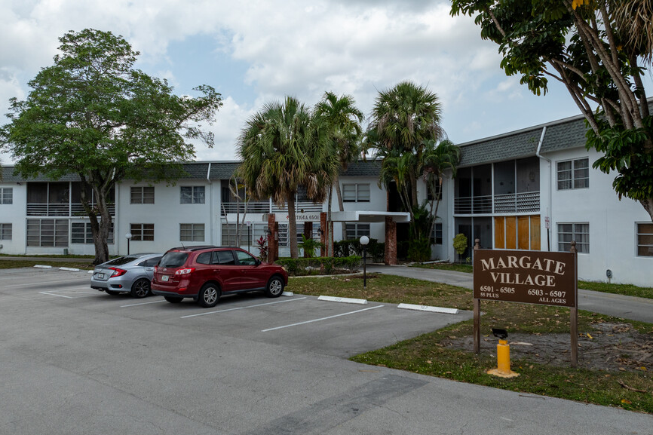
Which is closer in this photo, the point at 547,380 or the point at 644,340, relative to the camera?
the point at 547,380

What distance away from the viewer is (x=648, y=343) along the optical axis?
8.73 meters

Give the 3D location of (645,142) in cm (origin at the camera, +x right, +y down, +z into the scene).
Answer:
(519, -121, 822)

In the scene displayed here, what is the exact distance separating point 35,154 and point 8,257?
1211cm

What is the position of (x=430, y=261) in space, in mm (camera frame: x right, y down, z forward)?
(5568, 2365, 27274)

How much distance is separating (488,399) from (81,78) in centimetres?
2711

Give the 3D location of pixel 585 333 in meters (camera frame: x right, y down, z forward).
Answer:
(5.06, 2.27, 9.96)

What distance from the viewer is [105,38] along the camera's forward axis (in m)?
27.0

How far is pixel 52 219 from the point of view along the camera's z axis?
116 ft

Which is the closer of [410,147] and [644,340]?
[644,340]

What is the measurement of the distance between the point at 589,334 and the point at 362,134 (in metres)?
17.6

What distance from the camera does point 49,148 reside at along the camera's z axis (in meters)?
26.0

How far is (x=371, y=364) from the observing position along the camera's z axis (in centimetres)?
808

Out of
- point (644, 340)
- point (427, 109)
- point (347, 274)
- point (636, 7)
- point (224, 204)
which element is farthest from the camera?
point (224, 204)

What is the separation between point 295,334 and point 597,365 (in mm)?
5421

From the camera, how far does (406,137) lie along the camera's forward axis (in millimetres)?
24925

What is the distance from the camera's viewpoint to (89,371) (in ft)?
25.2

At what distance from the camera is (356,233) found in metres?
30.0

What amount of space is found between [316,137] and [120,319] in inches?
430

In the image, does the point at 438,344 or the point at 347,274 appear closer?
the point at 438,344

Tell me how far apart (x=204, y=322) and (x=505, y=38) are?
28.3 ft

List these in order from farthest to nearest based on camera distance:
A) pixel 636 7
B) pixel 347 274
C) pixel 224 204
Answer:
pixel 224 204
pixel 347 274
pixel 636 7

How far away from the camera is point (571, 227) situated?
67.0ft
